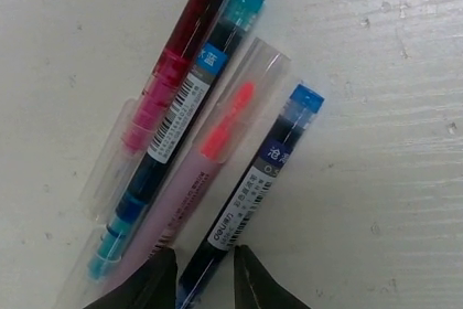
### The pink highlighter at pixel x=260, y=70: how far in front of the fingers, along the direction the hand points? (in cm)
About 3.7 cm

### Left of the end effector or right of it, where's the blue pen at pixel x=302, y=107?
Right

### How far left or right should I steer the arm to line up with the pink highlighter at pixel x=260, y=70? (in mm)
Right: 18 mm

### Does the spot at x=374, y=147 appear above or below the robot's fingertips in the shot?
Above

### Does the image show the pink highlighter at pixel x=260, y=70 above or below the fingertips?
Above

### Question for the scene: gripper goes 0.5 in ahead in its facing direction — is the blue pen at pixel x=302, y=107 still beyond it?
Yep

